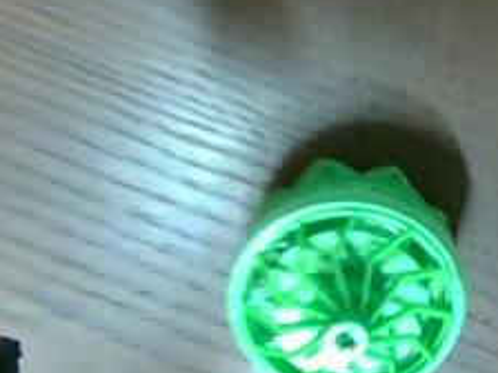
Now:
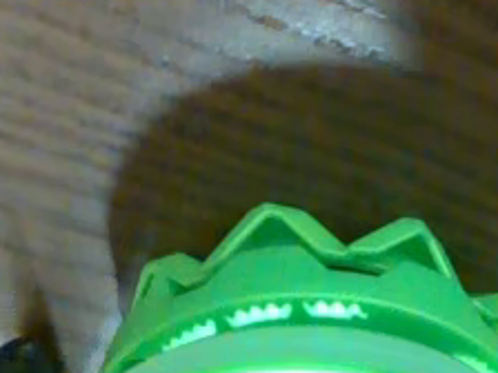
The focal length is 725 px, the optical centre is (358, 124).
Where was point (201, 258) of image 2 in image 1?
[284, 191]
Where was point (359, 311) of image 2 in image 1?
[366, 187]
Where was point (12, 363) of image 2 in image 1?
on the gripper
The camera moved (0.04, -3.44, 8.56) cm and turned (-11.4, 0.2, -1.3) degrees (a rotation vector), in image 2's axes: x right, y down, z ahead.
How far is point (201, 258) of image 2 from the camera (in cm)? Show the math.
Same point in image 1: (284, 191)
Lens distortion: small
With the camera's turn undone = (284, 191) rotated by (11.4, -0.2, 1.3) degrees = (281, 45)
Shift in y = 45 − 258 = -213 px
Pixels from centre = 45 − 124 = -79 px
Depth = (focal length × move down − pixels from centre × move ahead) / shift = (725 × (-3.44) − (-79) × 8.56) / (-213) = (-2494 − (-676.24)) / (-213) = -1817.76 / (-213) = 8.5 cm
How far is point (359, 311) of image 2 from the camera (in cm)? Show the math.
Same point in image 1: (366, 187)
Lens distortion: small
With the camera's turn undone = (366, 187) rotated by (11.4, -0.2, 1.3) degrees = (364, 42)
Shift in y = 42 − 311 = -269 px
Pixels from centre = 42 − 124 = -82 px
Depth = (focal length × move down − pixels from centre × move ahead) / shift = (725 × (-3.44) − (-82) × 8.56) / (-269) = (-2494 − (-701.92)) / (-269) = -1792.08 / (-269) = 6.7 cm
